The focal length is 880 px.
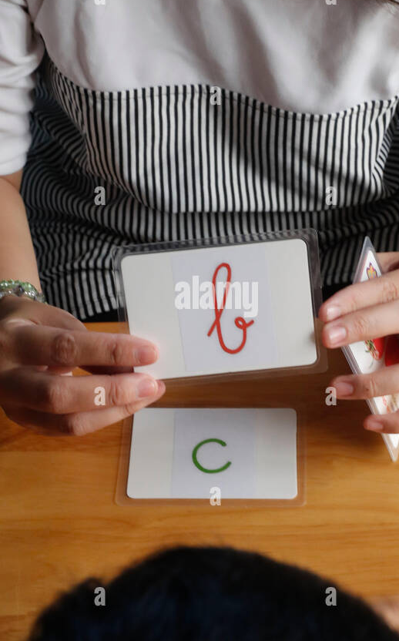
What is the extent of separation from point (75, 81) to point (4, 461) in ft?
1.48

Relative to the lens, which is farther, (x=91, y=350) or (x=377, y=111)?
(x=377, y=111)

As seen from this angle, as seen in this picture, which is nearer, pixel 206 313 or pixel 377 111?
pixel 206 313

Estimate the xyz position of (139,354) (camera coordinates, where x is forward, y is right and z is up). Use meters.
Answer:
(0.86, -0.06, -0.03)

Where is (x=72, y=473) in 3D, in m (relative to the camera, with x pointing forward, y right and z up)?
(0.90, -0.13, -0.16)

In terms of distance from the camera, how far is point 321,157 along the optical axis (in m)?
1.08

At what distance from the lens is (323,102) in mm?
1047

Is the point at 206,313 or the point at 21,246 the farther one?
the point at 21,246

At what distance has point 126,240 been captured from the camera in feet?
3.91

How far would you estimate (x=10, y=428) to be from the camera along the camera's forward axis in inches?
37.2

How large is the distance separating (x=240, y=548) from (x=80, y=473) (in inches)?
7.3

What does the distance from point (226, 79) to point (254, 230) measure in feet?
0.67

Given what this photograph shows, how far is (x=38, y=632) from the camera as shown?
0.80 metres

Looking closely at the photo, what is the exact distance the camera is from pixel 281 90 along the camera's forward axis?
3.38ft

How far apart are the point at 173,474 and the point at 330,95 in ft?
1.58

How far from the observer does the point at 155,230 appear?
1163 millimetres

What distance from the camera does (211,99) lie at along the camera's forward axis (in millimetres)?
1057

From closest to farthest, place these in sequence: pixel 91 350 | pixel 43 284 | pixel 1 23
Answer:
pixel 91 350 → pixel 1 23 → pixel 43 284

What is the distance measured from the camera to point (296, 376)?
96cm

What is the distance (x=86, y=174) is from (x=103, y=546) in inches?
21.1

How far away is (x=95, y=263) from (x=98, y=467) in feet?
1.21

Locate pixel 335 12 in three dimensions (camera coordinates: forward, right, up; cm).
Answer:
(101, 15, 35)

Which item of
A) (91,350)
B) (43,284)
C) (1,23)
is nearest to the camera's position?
(91,350)
